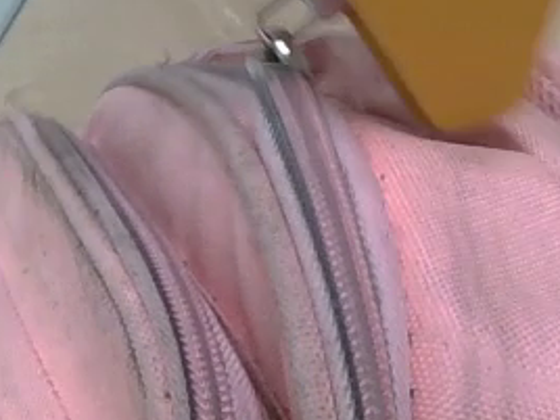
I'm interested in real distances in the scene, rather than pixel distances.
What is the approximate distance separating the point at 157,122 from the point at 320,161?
0.035 m

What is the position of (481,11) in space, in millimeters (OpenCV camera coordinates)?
(28, -27, 113)

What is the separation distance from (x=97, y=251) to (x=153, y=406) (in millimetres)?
26

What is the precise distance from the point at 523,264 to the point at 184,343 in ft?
0.157

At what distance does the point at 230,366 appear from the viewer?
106 millimetres

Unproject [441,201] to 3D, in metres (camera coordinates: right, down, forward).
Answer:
(0.024, -0.001, 0.117)

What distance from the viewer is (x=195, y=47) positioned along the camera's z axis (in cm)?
50.4

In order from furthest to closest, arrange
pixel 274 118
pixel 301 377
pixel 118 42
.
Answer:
pixel 118 42 → pixel 274 118 → pixel 301 377

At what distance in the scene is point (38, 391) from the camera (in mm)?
125

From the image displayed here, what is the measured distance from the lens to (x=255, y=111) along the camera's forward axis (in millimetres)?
119

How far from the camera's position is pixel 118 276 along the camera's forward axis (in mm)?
115

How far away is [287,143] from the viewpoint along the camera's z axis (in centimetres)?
11.3

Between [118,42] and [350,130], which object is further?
[118,42]

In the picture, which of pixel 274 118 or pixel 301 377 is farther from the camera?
pixel 274 118

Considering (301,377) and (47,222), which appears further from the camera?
(47,222)

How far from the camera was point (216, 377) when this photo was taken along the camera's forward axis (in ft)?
0.344

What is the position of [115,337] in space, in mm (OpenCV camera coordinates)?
(-23, 18, 116)

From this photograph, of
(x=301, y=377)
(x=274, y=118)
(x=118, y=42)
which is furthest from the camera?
(x=118, y=42)

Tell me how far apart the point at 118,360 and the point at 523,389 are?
2.20 inches

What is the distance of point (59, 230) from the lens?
5.11 inches

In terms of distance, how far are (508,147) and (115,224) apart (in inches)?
2.45

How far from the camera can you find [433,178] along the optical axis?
120 millimetres

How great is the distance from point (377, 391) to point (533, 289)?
0.030m
